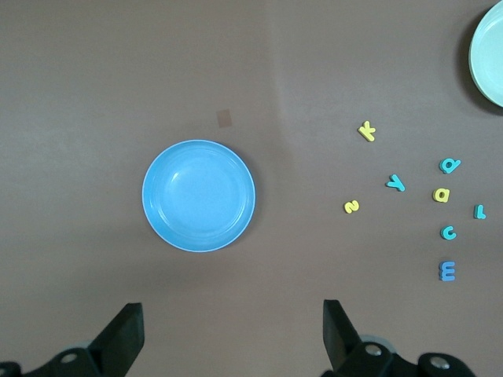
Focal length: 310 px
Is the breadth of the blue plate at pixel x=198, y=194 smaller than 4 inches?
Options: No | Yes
No
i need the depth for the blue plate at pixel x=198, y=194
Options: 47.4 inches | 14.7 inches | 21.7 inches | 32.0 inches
21.7 inches
